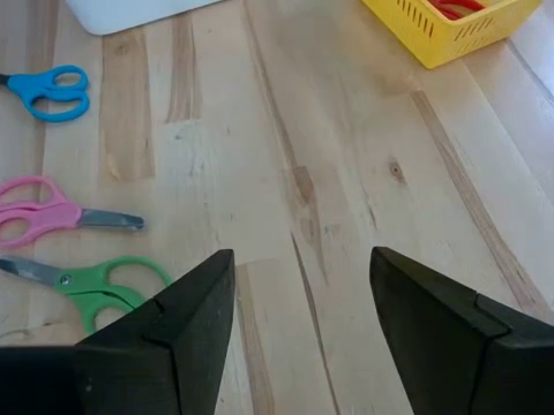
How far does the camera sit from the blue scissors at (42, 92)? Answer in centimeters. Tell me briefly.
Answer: Along the camera's viewing axis, the blue scissors at (42, 92) is 31.4 cm out.
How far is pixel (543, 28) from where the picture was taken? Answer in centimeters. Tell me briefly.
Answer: Pixel (543, 28) sits 33.0 cm from the camera.
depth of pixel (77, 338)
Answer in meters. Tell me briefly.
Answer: Pixel (77, 338) sits 0.228 m from the camera.
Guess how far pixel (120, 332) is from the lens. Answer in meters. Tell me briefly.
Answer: The distance from the camera to pixel (120, 332) is 0.061 m.
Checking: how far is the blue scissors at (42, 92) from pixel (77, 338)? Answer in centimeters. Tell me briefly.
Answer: Straight-line distance, the blue scissors at (42, 92) to pixel (77, 338): 21.2 cm.
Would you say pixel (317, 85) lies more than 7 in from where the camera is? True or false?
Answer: true
